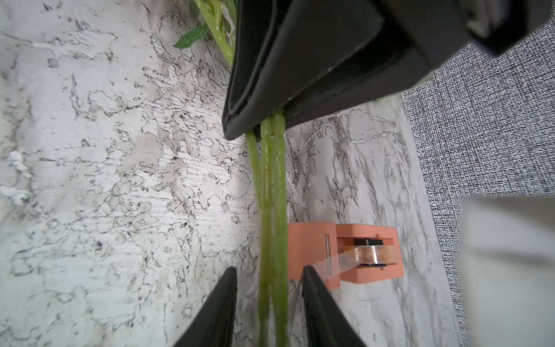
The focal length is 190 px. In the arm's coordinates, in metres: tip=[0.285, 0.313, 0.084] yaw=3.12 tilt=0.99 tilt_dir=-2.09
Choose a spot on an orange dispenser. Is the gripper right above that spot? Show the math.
Orange dispenser: pixel (318, 240)
Going straight down, the gripper lands at: (216, 267)
Offset right in the image ≈ 0.064 m
Offset up in the image ≈ 0.018 m
Image right, in the arm's axes = (cos(yaw), sin(yaw)) = (cos(3.12), sin(3.12)) = (-1.000, 0.022)
Image up, in the arm's axes = (-sin(yaw), cos(yaw)) = (-0.022, -1.000)
Move = offset right × image right + offset up × image up = 0.064 × (-1.000, 0.022) + 0.018 × (-0.022, -1.000) = (-0.064, -0.017) m
New position = tip + move = (0.285, 0.313) + (-0.064, -0.017) = (0.221, 0.296) m
Distance to move = √((-0.064)² + (-0.017)²) = 0.066 m
Lined up (within 0.02 m)? 0.066 ≥ 0.02, so no
